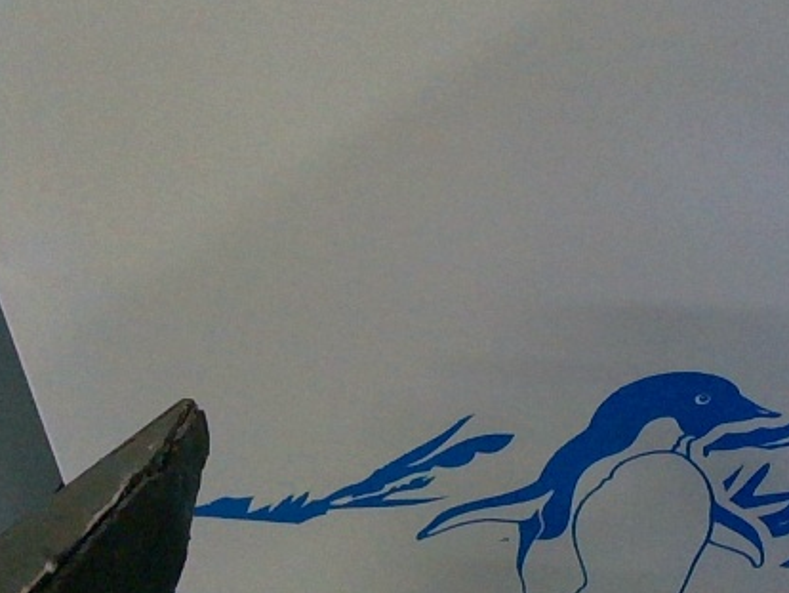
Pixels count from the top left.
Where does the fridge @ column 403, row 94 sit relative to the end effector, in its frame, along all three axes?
1.8 centimetres left, 1.5 centimetres up, 10.6 centimetres forward.
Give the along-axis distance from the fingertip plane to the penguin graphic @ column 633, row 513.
9.4 centimetres.
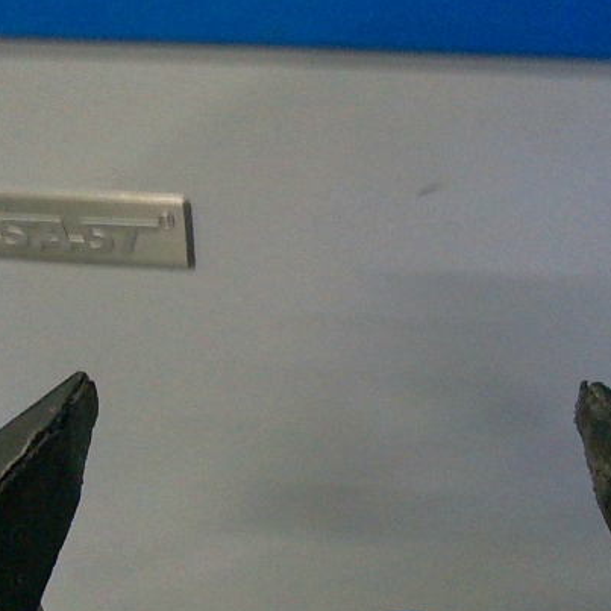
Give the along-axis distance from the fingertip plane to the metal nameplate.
11.7 centimetres.
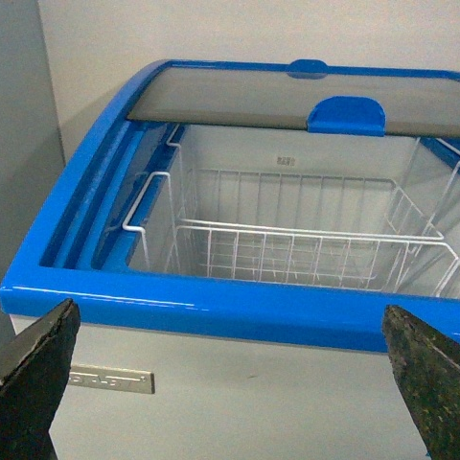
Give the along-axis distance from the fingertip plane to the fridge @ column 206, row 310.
9.7 centimetres.
